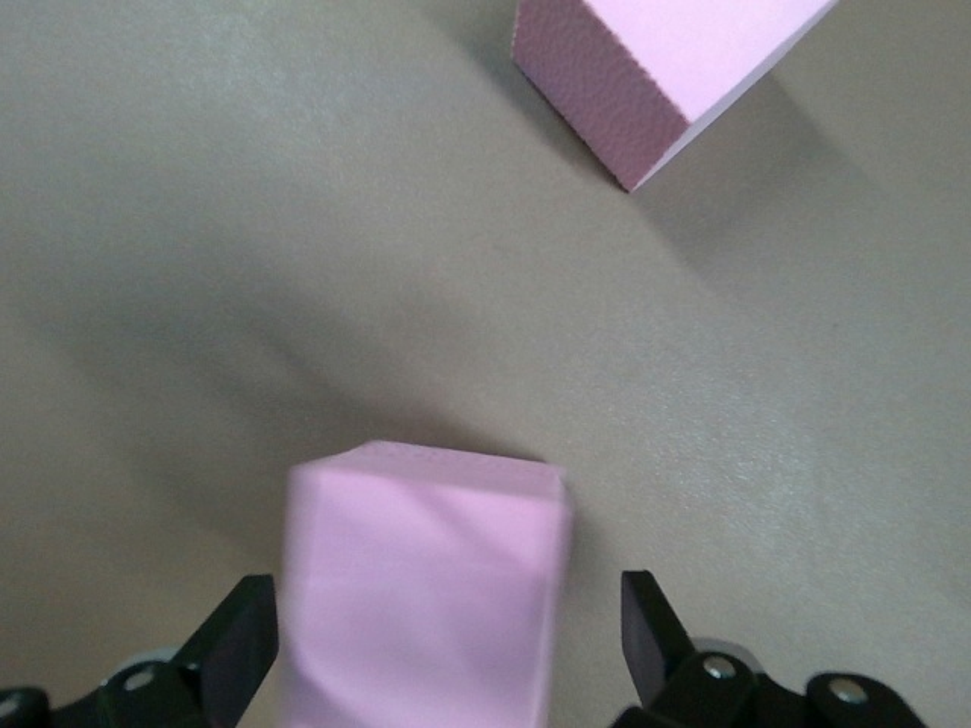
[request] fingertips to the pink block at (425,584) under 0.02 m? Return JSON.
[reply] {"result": false}
